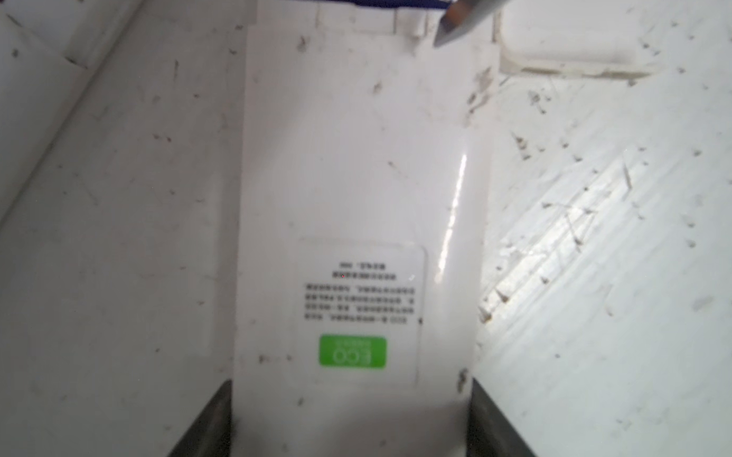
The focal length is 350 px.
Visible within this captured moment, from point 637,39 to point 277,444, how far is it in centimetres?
12.0

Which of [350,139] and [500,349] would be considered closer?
[350,139]

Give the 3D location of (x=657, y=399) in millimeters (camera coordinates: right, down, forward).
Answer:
(73, 39, 98)

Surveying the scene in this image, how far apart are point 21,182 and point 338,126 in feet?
0.294

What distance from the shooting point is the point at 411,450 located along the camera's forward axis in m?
0.082

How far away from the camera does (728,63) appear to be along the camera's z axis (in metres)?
0.085

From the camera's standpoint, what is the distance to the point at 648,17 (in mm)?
83

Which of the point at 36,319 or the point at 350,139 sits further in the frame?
the point at 36,319

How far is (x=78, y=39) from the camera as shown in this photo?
0.080 m

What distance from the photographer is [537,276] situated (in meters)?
0.094

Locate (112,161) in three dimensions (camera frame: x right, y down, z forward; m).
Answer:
(-0.070, -0.017, 0.094)

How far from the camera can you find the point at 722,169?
0.088 meters

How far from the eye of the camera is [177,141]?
0.303 feet

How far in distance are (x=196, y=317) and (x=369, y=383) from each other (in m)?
0.054

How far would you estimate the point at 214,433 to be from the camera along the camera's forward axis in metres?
0.077

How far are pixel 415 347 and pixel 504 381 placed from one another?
1.41 inches
